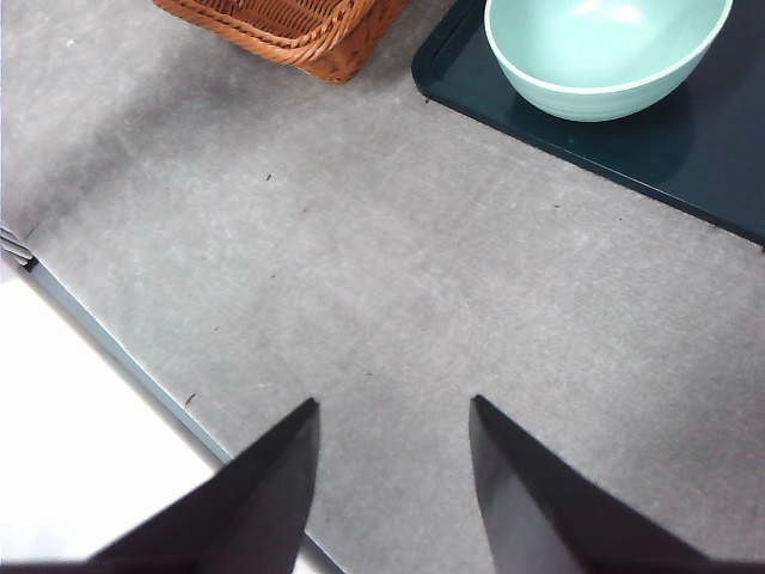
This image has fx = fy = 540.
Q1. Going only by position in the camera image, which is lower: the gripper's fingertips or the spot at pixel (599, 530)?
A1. The spot at pixel (599, 530)

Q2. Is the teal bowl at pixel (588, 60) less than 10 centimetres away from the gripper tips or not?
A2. No

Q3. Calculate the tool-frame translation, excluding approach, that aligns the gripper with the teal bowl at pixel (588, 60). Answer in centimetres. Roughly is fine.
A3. 12 centimetres right, 8 centimetres up

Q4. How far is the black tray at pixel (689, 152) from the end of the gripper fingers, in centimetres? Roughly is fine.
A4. About 26 centimetres

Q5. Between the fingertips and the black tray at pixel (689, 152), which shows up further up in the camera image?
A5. The black tray at pixel (689, 152)

